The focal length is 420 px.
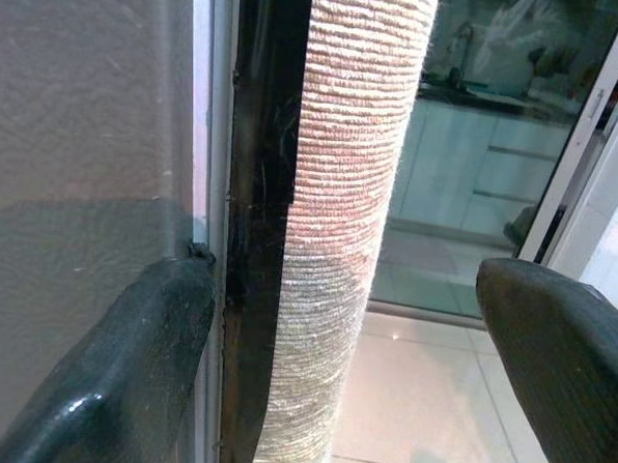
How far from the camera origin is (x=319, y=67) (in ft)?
0.260

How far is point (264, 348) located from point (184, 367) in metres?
0.023

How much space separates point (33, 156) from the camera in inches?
3.51

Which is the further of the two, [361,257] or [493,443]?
[493,443]

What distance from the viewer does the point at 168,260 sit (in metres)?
0.093

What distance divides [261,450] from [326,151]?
3.67 inches

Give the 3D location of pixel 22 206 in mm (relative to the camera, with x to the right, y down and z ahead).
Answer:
(-64, -6, 95)

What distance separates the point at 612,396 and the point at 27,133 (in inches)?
4.44

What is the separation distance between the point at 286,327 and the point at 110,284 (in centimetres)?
4.4

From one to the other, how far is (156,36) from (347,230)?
57mm

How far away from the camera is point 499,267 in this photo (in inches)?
3.64

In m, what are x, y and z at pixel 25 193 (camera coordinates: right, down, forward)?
(-0.061, -0.008, 0.093)

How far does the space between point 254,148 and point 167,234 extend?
3.1cm

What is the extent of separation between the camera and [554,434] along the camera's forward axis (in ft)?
0.236

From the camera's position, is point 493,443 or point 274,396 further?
point 493,443

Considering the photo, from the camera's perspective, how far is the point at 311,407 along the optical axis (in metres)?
0.129

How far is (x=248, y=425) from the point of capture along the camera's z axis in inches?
4.65

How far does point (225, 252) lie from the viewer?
9.2 centimetres

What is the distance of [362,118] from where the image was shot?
0.088 meters

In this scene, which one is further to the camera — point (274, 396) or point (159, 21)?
point (274, 396)

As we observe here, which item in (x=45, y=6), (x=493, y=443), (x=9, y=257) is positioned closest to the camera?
(x=45, y=6)

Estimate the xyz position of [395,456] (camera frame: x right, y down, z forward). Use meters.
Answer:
(0.208, 0.538, 1.008)

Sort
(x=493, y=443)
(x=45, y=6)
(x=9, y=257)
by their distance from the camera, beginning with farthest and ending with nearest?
(x=493, y=443)
(x=9, y=257)
(x=45, y=6)
